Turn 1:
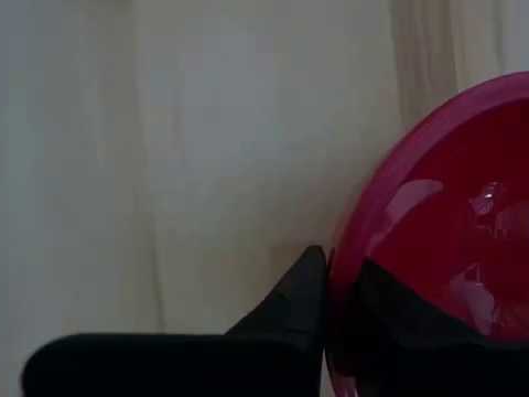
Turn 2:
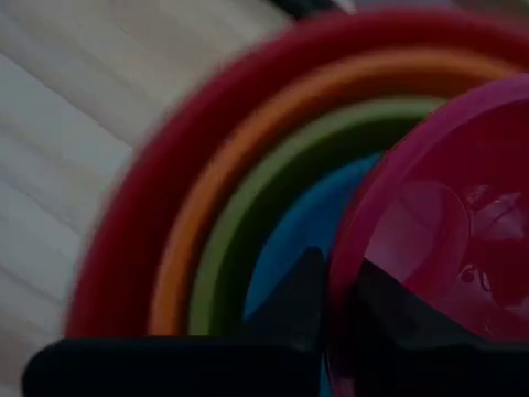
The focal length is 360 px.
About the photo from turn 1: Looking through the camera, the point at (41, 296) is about 5.5 inches away.
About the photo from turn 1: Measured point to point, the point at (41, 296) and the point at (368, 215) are 5.0 inches apart.
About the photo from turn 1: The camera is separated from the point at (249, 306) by 5.6 inches.
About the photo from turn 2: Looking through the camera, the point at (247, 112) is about 5.5 inches away.
